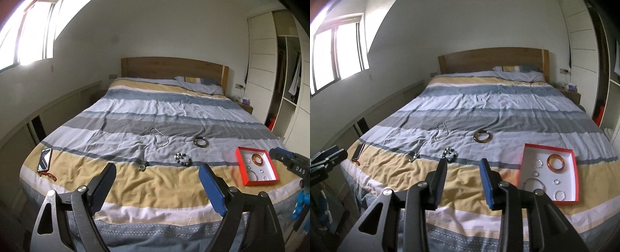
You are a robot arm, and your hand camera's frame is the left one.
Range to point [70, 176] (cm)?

~34.5 centimetres

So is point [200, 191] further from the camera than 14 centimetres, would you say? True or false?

true

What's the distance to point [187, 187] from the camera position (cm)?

~34.6 centimetres

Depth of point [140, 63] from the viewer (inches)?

~68.6 inches

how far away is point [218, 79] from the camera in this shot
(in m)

~1.743 metres

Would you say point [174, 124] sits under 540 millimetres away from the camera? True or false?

false

